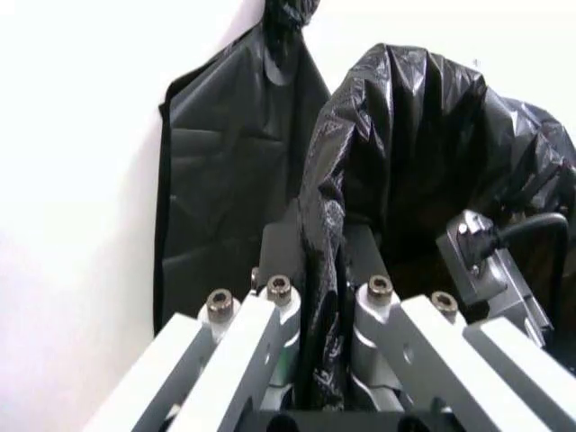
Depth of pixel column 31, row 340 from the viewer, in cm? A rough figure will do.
It's 35cm away.
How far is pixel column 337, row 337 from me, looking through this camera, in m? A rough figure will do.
It's roughly 0.09m from the lens.
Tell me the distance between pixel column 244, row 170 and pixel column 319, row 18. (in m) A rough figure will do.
Roughly 0.21m.
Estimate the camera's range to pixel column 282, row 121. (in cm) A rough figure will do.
Roughly 43cm.
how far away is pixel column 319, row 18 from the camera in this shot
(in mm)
Looks like 440mm.
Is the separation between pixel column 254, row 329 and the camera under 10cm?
yes
